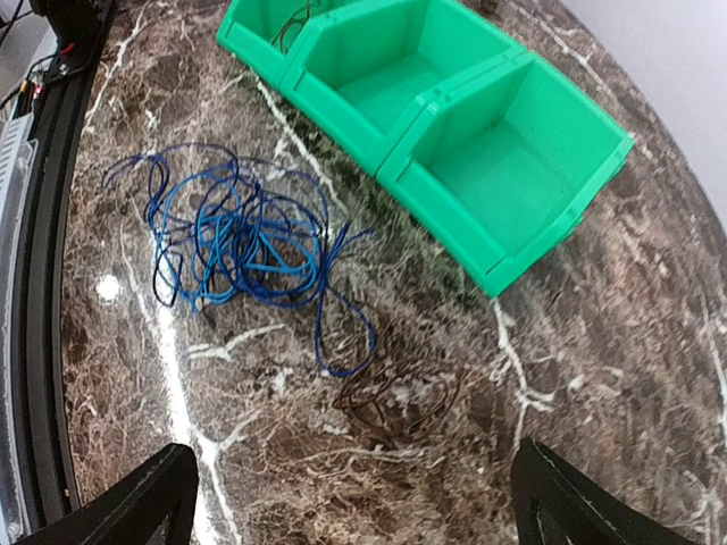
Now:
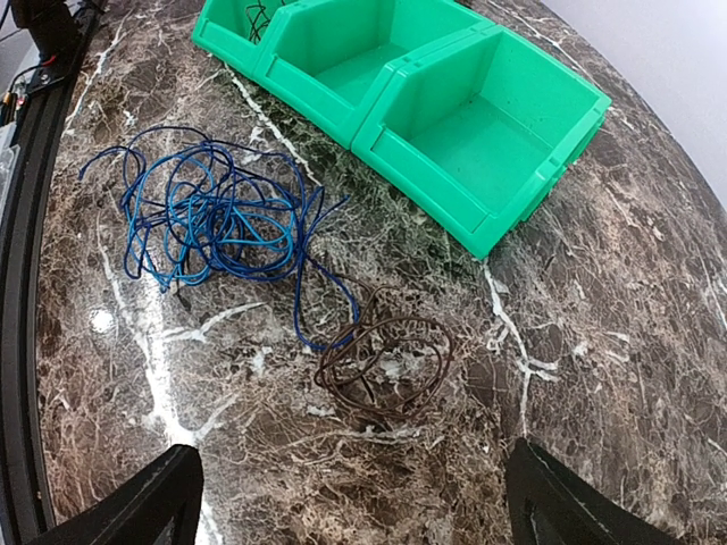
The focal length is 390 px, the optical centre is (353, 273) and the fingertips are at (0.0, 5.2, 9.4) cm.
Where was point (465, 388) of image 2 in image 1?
[467, 415]
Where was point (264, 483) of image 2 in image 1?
[281, 491]
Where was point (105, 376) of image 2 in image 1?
[132, 386]
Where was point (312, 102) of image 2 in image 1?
[339, 124]
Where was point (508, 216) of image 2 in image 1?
[523, 261]
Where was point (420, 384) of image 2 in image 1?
[427, 409]
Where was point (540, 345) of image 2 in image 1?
[539, 377]
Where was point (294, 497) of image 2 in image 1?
[308, 505]
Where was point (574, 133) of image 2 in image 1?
[594, 181]
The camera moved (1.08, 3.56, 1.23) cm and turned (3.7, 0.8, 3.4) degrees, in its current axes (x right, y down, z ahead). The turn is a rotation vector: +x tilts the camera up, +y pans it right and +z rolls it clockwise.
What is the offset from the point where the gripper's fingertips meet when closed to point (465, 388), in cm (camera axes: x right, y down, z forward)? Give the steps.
Same point in image 1: (467, 415)
Lens distortion: too large to triangulate
Depth by eye ≈ 22.5 cm
Right of the camera ≈ 6.9 cm
Down from the camera ≈ 7.1 cm
From the fingertips = (right, down, depth) - fingertips = (6.9, 7.1, 22.5) - (0.0, 5.2, 9.4) = (6.9, 1.9, 13.1) cm
Between the fingers? no
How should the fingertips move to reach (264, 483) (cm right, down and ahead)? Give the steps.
Same point in image 1: (281, 491)
Lens distortion: too large to triangulate
Depth by eye ≈ 19.5 cm
Right of the camera ≈ -5.0 cm
Down from the camera ≈ 11.9 cm
From the fingertips = (right, down, depth) - fingertips = (-5.0, 11.9, 19.5) - (0.0, 5.2, 9.4) = (-5.0, 6.7, 10.1) cm
Between the fingers? no
